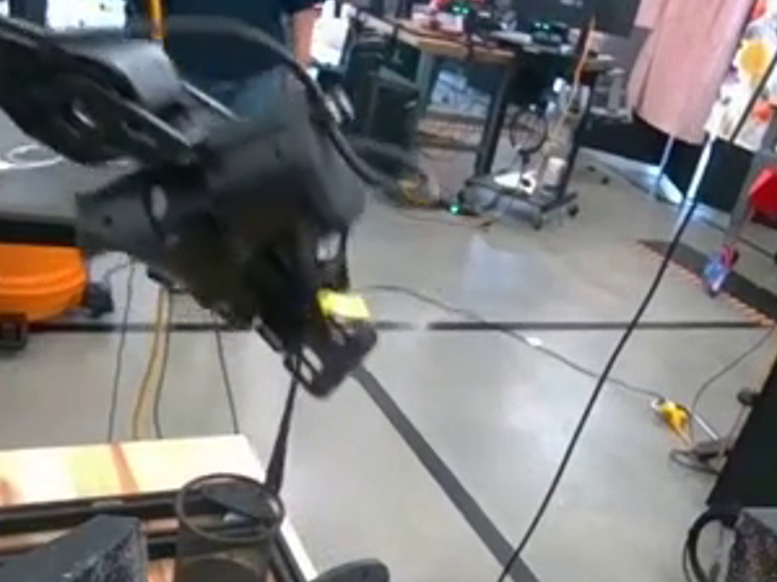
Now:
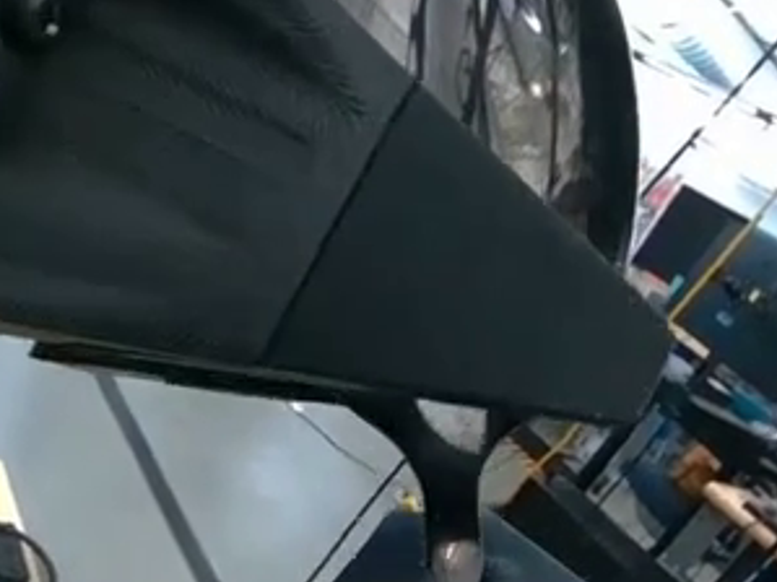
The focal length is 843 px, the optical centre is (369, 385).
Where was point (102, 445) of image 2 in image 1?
[359, 415]
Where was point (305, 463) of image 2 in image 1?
[552, 392]
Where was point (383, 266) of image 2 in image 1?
moved
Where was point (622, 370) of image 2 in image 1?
moved
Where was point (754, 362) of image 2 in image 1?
out of view
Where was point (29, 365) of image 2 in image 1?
[283, 360]
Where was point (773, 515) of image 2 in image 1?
out of view
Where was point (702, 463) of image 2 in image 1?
out of view
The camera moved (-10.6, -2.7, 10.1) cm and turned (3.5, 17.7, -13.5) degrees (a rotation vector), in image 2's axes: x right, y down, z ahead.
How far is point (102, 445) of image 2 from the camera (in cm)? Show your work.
Match in image 1: (359, 415)
Lens distortion: small
With the camera's turn undone = (359, 415) rotated by (-3.5, -17.7, 13.5) degrees = (77, 434)
Shift in x = 77 − 102 = -25 px
Pixels from centre = 77 − 369 = -292 px
Depth = (focal length × move right − pixels from centre × move ahead) ÷ shift = (843 × (-10.6) − (-292) × 10.1) ÷ (-25) = (-8935.8 − (-2949.2)) ÷ (-25) = -5986.6 ÷ (-25) = 239.5 cm
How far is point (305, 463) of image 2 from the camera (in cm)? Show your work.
Match in image 1: (552, 392)
Lens distortion: small
With the camera's turn undone = (552, 392) rotated by (-3.5, -17.7, 13.5) degrees = (278, 454)
Shift in x = 278 − 305 = -27 px
Pixels from centre = 278 − 369 = -91 px
Depth = (focal length × move right − pixels from centre × move ahead) ÷ shift = (843 × (-10.6) − (-91) × 10.1) ÷ (-27) = (-8935.8 − (-919.1)) ÷ (-27) = -8016.7 ÷ (-27) = 296.9 cm
